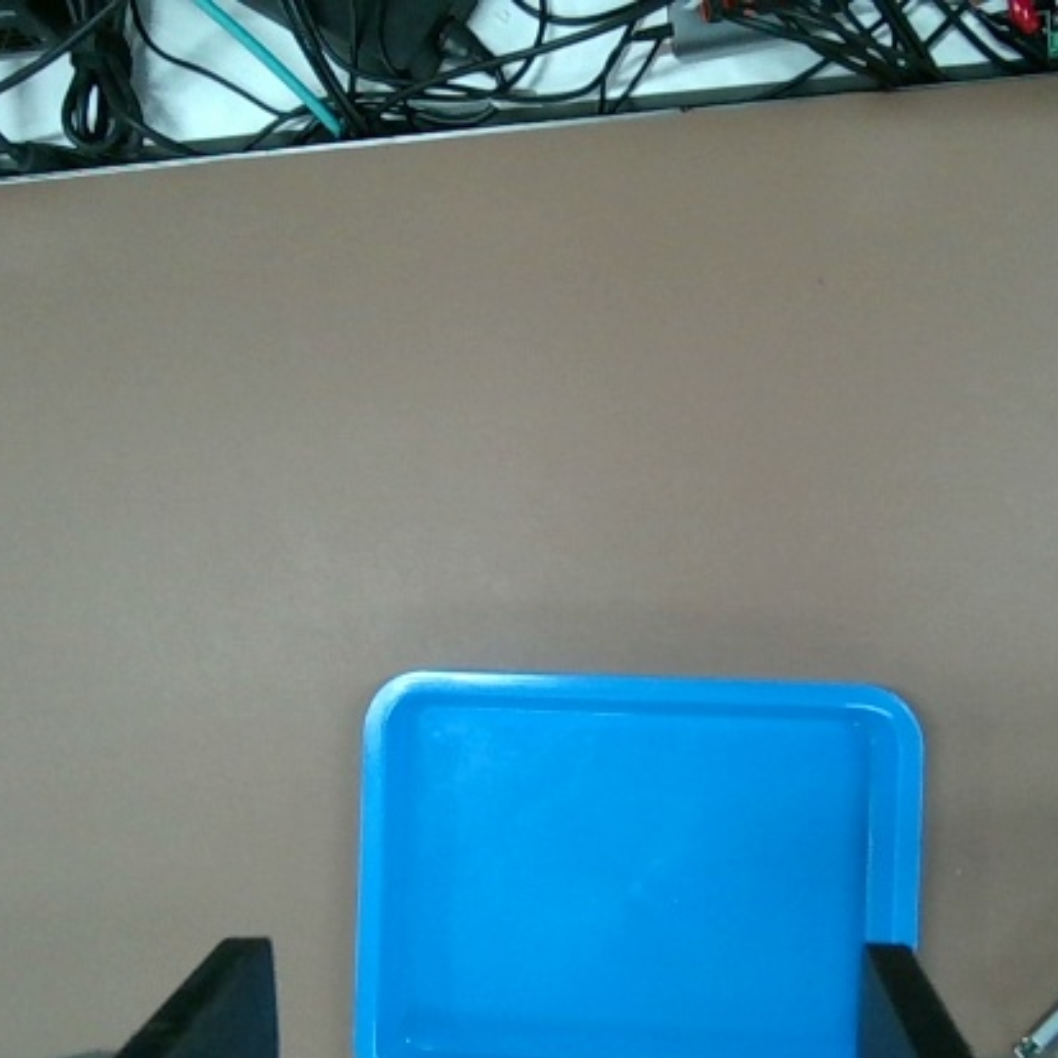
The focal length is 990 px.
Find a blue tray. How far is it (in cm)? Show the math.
Location: (629, 880)
Edge pixels: (362, 891), (916, 911)
Size in pixels = √((916 - 362)² + (911 - 891)²) = 554 px
Actual size ≈ 33.0 cm
Distance from the camera = focal length · actual size / size in pixels = 990 · 33.0 / 554 = 59.0 cm
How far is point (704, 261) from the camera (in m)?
0.62
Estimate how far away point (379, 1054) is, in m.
0.59
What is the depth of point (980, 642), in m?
0.61
